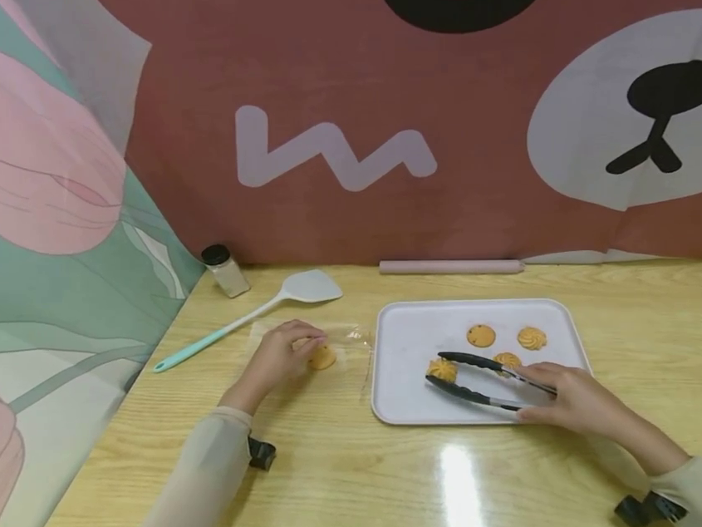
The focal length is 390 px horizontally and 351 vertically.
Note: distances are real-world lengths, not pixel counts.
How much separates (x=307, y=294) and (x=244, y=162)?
0.830ft

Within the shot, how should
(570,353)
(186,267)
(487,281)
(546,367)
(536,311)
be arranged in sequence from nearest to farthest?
(546,367) → (570,353) → (536,311) → (487,281) → (186,267)

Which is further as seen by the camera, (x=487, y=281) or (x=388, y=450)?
(x=487, y=281)

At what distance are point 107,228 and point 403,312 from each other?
443 mm

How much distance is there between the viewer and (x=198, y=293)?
0.759 m

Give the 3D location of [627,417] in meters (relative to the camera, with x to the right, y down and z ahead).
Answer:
(0.281, 0.175, 0.363)

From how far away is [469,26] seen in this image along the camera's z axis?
438 millimetres

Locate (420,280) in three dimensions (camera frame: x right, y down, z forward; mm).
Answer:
(127, 34, 700)

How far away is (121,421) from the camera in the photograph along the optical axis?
599 mm

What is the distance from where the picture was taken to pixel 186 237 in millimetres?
739

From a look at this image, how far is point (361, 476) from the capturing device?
0.472 meters

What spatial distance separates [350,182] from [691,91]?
456 millimetres

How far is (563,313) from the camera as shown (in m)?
0.583

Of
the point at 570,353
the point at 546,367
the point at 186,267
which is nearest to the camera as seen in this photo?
the point at 546,367

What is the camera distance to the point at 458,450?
470 millimetres

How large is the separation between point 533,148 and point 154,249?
61.5cm

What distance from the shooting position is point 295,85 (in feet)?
1.668

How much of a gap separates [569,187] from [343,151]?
0.345 m

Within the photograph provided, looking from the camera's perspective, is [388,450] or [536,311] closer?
[388,450]

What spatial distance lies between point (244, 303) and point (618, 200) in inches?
25.32

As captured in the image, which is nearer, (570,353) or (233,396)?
(233,396)

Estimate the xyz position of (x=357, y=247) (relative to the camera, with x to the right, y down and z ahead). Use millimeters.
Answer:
(12, -32, 690)

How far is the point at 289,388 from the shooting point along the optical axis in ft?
1.900
